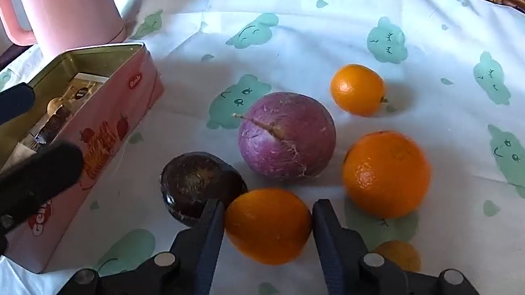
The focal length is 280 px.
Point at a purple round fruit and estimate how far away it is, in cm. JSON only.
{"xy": [286, 137], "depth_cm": 12.5}
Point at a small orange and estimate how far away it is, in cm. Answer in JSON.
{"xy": [358, 90], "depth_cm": 17.7}
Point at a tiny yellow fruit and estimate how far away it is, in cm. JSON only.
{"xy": [398, 253], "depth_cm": 10.1}
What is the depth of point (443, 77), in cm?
21.7
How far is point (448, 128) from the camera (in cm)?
17.1
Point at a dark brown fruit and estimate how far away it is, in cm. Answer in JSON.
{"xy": [200, 182], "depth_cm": 13.2}
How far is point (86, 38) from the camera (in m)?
0.298
